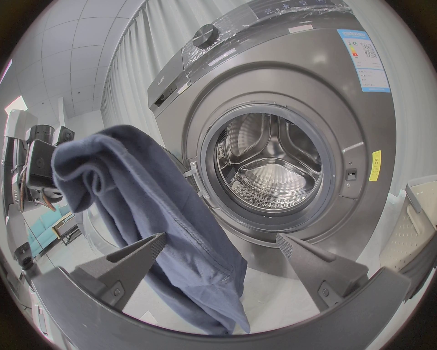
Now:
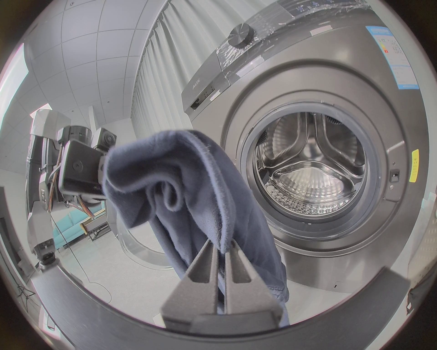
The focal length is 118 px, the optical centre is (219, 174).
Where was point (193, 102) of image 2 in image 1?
[157, 99]
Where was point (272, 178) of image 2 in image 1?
[237, 173]
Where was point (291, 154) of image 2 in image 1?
[256, 151]
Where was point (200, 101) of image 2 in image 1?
[164, 98]
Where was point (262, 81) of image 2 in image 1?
[221, 81]
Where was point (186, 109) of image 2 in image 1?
[150, 106]
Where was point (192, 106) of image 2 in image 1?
[156, 103]
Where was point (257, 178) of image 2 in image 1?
[219, 173]
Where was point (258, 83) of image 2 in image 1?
[217, 83]
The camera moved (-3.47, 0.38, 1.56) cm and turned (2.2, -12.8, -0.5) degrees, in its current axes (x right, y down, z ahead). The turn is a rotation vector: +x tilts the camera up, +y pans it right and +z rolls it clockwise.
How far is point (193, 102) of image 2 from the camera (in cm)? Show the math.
In image 1: (157, 99)
Lens distortion: too large to triangulate
Depth ≈ 33.5 cm
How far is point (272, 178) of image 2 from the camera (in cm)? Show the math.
In image 1: (237, 173)
Lens distortion: small
Without the rotation = (237, 173) rotated by (-2.2, 12.8, 0.5) degrees = (265, 178)
Disparity in x = 265 − 272 = -7 px, too small to triangulate
Depth ≈ 58.6 cm
